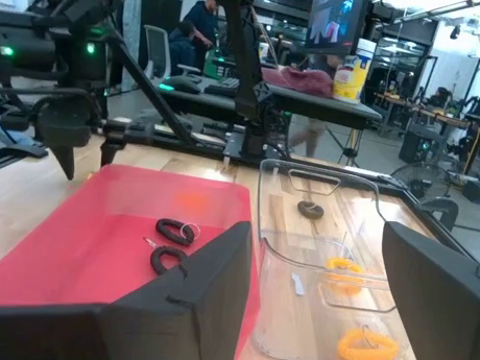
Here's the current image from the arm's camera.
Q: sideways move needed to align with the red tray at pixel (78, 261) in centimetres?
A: left 23.2
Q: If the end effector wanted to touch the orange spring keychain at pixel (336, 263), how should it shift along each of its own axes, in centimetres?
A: right 5.0; down 21.1; forward 29.0
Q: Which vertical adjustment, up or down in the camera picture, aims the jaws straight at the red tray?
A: down
